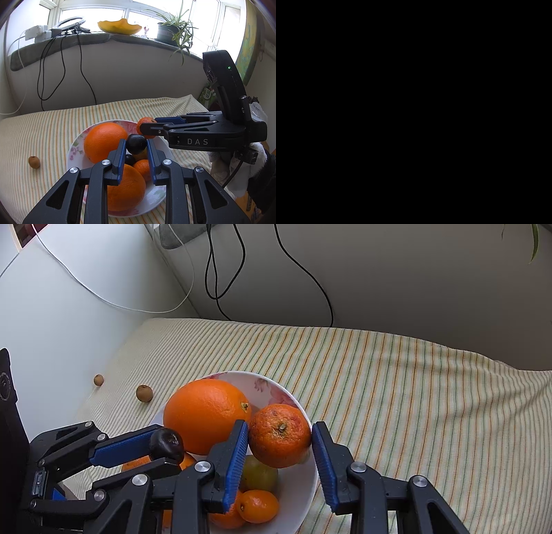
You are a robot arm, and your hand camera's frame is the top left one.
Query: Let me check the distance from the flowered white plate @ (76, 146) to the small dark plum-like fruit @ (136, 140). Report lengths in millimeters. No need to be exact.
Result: 115
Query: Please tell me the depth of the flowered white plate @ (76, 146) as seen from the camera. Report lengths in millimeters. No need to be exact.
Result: 153
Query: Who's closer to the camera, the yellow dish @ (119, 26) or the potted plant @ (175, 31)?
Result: yellow dish
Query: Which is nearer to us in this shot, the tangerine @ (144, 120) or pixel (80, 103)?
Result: tangerine @ (144, 120)
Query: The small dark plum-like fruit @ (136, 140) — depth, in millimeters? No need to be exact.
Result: 114
